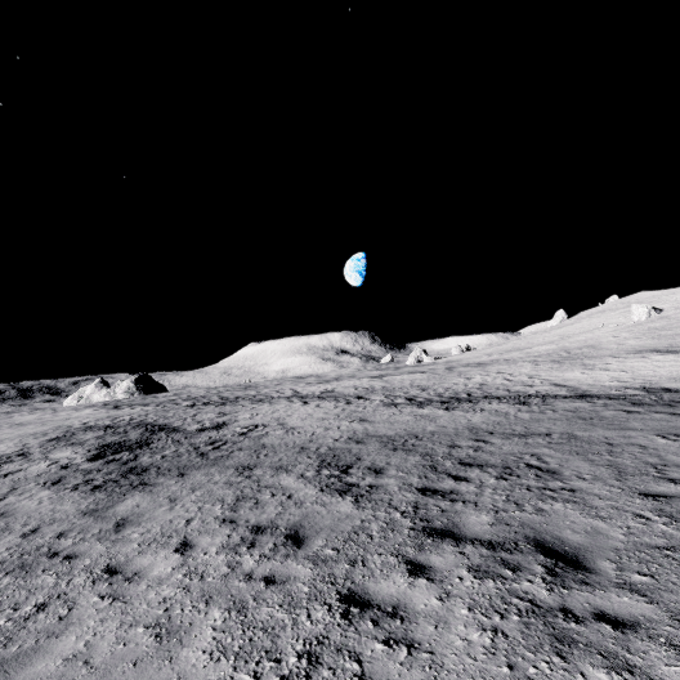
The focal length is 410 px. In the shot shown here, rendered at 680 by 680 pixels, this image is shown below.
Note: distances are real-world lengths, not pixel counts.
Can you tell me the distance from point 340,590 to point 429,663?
5.49 feet

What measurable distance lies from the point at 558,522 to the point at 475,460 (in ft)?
13.8

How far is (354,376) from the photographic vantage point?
68.0 m

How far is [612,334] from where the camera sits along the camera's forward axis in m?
50.6

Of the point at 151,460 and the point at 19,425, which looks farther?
the point at 19,425

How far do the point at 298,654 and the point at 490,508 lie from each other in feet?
14.7

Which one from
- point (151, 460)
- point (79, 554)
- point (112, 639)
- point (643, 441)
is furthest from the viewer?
point (151, 460)

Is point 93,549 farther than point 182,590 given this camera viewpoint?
Yes

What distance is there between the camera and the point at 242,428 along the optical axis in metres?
21.9

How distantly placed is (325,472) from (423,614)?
22.3 feet

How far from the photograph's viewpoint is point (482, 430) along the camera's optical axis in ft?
47.6

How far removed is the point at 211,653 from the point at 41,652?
204 cm

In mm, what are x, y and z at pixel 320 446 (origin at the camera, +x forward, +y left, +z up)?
(14875, 673, -3858)

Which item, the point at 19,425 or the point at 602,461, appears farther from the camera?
the point at 19,425

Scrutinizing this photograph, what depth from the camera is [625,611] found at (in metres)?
4.21

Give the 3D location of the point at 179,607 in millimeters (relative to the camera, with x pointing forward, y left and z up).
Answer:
(5389, 2023, -3417)

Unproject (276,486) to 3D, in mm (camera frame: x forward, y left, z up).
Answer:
(10392, 1556, -3672)

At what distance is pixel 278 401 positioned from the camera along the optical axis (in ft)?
124

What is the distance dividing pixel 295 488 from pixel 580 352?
41.3 metres

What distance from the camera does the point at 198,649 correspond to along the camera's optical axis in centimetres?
451

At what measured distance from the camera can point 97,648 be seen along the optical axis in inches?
187

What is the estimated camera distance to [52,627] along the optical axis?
17.4 feet

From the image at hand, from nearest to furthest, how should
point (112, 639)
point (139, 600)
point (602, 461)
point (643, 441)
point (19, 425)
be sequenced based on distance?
point (112, 639) → point (139, 600) → point (602, 461) → point (643, 441) → point (19, 425)
